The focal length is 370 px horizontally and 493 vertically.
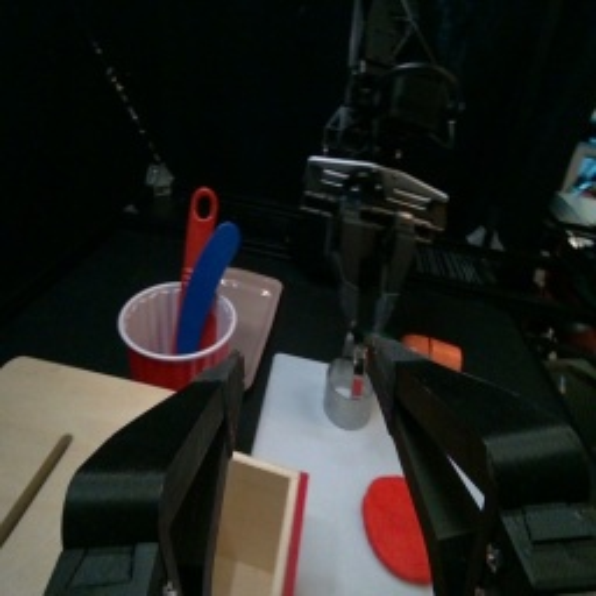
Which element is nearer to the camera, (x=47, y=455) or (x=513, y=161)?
(x=47, y=455)

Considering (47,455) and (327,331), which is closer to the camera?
(47,455)

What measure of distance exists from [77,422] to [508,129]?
941 millimetres

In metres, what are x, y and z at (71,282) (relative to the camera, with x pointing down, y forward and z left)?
(-0.023, 0.546, 0.348)

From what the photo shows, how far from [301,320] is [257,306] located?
0.233ft

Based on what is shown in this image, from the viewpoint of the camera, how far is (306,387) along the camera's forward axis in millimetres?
448

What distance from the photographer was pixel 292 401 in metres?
0.43

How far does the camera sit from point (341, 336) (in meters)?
0.54

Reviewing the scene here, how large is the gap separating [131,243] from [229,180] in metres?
0.28

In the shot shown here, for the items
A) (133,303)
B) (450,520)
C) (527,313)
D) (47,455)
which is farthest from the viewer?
(527,313)

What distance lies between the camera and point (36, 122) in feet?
1.60

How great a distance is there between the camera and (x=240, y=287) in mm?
595

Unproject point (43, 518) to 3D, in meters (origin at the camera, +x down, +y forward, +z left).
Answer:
(0.082, 0.183, 0.131)

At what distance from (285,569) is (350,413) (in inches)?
8.40

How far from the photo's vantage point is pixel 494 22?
77.6cm

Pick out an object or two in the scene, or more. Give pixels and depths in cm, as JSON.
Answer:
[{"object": "blue knife", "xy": [215, 268], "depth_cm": 33.9}, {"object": "red knife", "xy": [201, 231], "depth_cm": 34.5}]

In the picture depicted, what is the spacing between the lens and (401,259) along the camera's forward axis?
33.1cm

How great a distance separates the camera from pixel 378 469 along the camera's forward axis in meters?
0.37
